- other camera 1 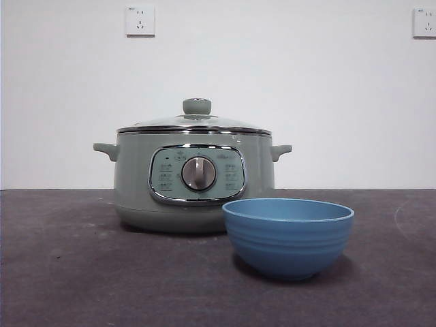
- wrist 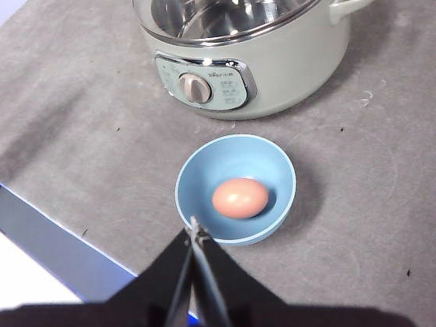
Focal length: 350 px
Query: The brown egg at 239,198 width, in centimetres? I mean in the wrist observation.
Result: Roughly 5.8 cm.
